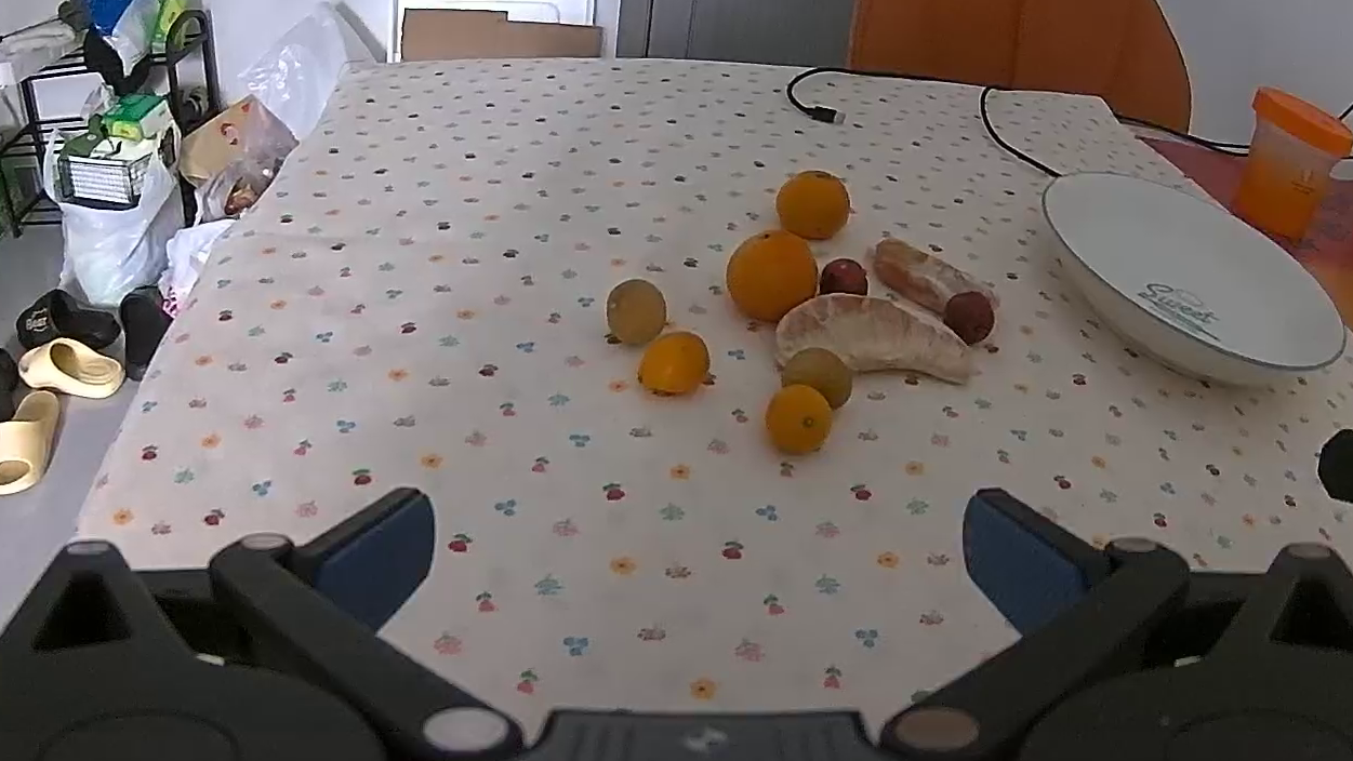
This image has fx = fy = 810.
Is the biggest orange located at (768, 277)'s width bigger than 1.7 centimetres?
yes

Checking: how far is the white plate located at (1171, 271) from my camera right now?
Approximately 17.7 inches.

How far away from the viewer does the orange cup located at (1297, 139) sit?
Roughly 20.7 inches.

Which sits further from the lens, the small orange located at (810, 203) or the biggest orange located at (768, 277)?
It's the small orange.

